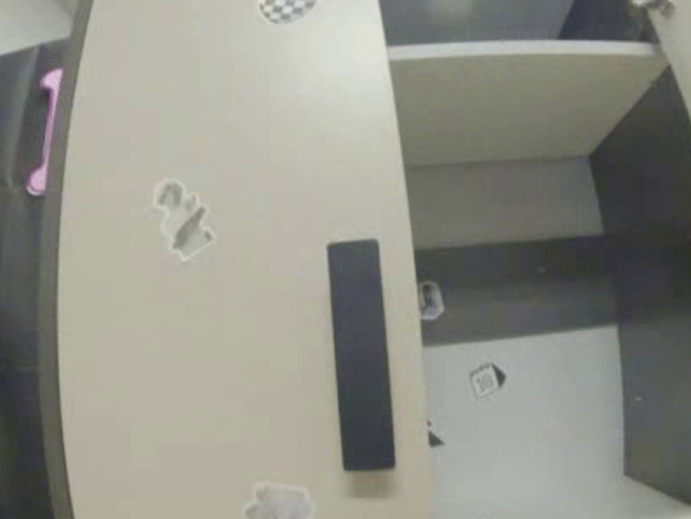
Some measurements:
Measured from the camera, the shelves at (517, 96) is 51cm away.
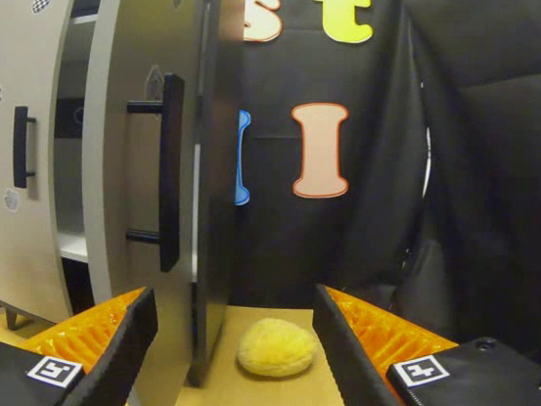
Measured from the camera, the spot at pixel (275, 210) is 98cm away.
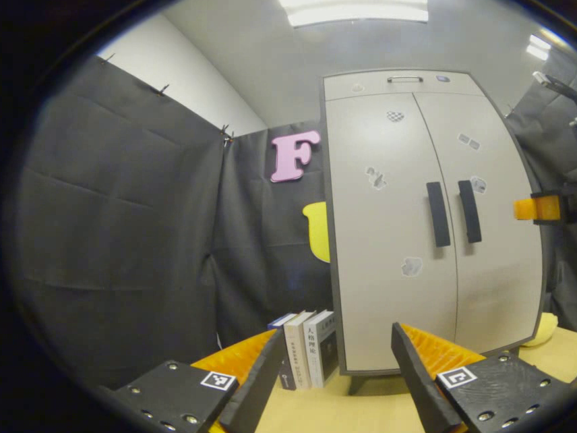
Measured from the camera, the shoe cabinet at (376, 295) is 41cm away.
